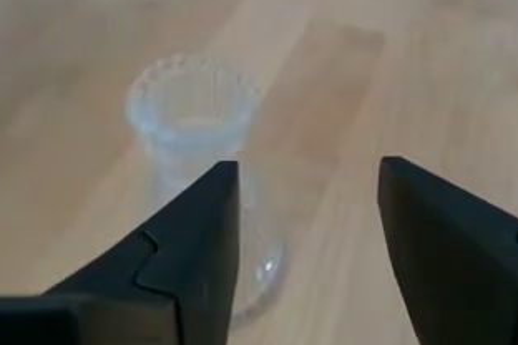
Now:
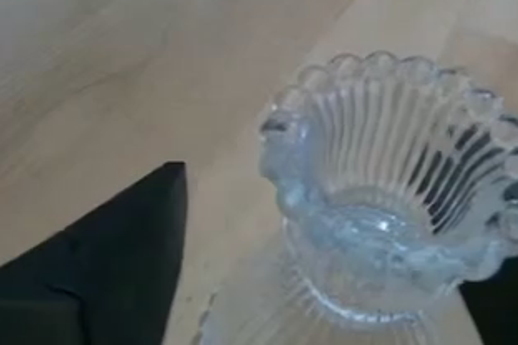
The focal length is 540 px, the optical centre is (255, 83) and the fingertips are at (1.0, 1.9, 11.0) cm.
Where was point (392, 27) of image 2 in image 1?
[267, 24]
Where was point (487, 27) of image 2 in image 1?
[335, 18]
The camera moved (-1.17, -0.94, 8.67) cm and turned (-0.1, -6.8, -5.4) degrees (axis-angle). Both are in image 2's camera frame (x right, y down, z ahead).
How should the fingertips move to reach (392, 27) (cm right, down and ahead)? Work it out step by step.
Same point in image 1: (267, 24)
Lens distortion: small
With the camera's turn undone = (267, 24) rotated by (0.1, 6.8, 5.4) degrees = (337, 27)
Shift in x = 337 - 392 = -55 px
Pixels from centre = 337 - 255 = 82 px
Depth = (focal length × move right - pixels from centre × move ahead) / shift = (540 × (-1.17) - 82 × 8.67) / (-55) = (-631.8 - 710.94) / (-55) = -1342.74 / (-55) = 24.4 cm
Right of the camera = (x - centre x) × depth / focal length = (392 - 255) × 24.4 / 540 = 6.2 cm
Down from the camera = (y - centre y) × depth / focal length = (27 - 83) × 24.4 / 540 = -2.5 cm
Offset = (right, down, depth) - fingertips = (6.2, -2.5, 24.4) - (1.0, 1.9, 11.0) = (5.2, -4.4, 13.4) cm
Between the fingers? no
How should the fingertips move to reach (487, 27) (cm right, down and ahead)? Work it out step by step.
Same point in image 1: (335, 18)
Lens distortion: small
With the camera's turn undone = (335, 18) rotated by (0.1, 6.8, 5.4) degrees = (408, 26)
Shift in x = 408 - 487 = -79 px
Pixels from centre = 408 - 255 = 153 px
Depth = (focal length × move right - pixels from centre × move ahead) / shift = (540 × (-1.17) - 153 × 8.67) / (-79) = (-631.8 - 1326.51) / (-79) = -1958.31 / (-79) = 24.8 cm
Right of the camera = (x - centre x) × depth / focal length = (487 - 255) × 24.8 / 540 = 10.7 cm
Down from the camera = (y - centre y) × depth / focal length = (27 - 83) × 24.8 / 540 = -2.6 cm
Offset = (right, down, depth) - fingertips = (10.7, -2.6, 24.8) - (1.0, 1.9, 11.0) = (9.7, -4.5, 13.8) cm
Between the fingers? no
